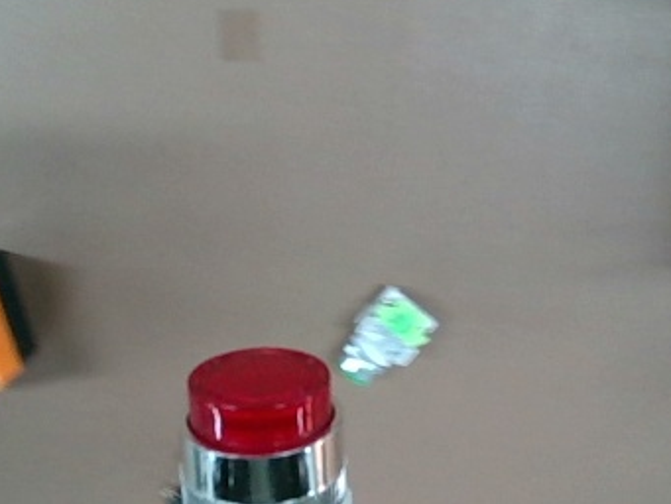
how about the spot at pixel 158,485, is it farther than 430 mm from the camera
yes
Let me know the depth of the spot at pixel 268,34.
47.4 cm
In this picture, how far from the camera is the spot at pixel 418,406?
52.7 cm
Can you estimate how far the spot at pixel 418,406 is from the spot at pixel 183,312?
17.4 cm
